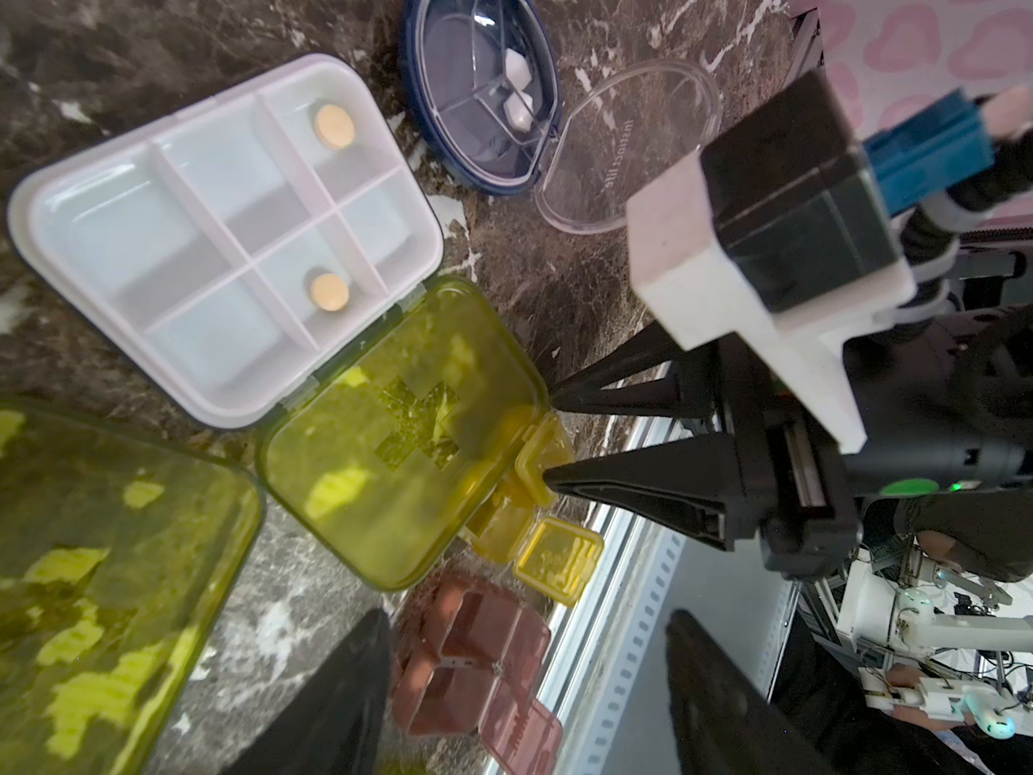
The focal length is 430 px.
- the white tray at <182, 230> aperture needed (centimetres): 9.2
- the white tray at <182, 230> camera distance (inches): 4.1
